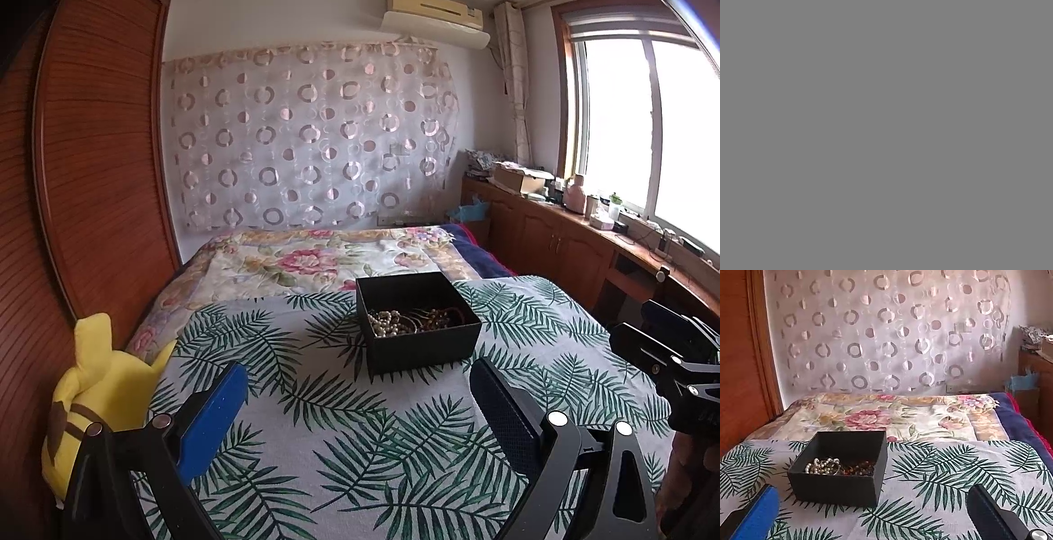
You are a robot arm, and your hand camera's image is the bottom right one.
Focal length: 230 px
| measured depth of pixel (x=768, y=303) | 2.056 metres |
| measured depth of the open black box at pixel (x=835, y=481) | 0.287 metres |
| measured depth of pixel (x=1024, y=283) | 1.744 metres |
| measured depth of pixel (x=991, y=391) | 2.134 metres |
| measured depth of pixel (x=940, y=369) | 2.159 metres |
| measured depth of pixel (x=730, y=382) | 1.047 metres |
